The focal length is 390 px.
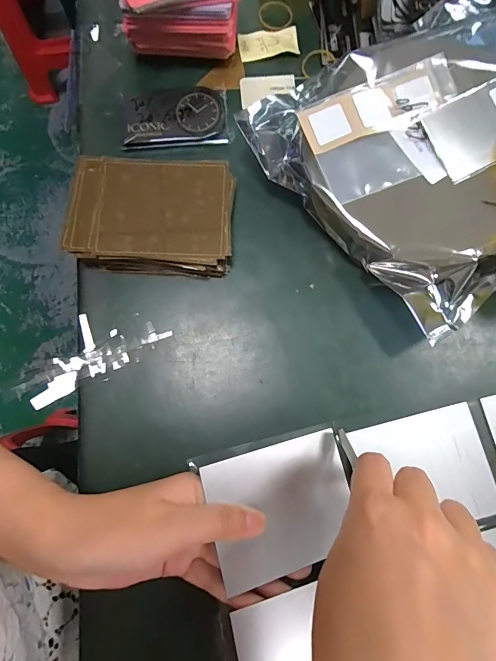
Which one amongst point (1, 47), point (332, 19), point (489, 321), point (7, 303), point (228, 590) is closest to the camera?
point (228, 590)

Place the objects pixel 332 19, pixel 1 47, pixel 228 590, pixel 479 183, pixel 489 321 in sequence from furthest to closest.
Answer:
1. pixel 1 47
2. pixel 332 19
3. pixel 489 321
4. pixel 479 183
5. pixel 228 590

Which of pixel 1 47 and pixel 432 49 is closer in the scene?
pixel 432 49

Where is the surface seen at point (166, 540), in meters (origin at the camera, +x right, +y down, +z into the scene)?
(-0.046, 0.119, 0.217)

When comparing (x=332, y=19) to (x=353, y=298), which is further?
(x=332, y=19)

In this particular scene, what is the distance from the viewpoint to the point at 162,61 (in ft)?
1.13

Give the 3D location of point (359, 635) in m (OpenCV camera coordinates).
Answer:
(0.043, 0.117, 0.146)

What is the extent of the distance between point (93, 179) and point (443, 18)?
0.960 feet

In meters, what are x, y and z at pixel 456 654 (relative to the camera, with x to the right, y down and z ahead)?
(0.074, 0.114, 0.135)

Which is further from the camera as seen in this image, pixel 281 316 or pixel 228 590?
pixel 281 316

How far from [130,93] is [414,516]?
14.67 inches

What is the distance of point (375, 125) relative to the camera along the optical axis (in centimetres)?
28.5

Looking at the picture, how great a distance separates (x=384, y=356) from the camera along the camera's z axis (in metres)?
0.30

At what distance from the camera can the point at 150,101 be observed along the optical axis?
0.34m

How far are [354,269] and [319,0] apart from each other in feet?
0.86

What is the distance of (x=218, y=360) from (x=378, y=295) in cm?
14.1

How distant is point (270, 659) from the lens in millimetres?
254

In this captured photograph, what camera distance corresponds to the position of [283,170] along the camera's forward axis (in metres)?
0.31

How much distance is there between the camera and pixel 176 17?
12.21 inches

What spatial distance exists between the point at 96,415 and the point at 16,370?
902 mm

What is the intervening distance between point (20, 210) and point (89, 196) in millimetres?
1027

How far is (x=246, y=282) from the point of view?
1.028ft

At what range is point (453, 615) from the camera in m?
0.14
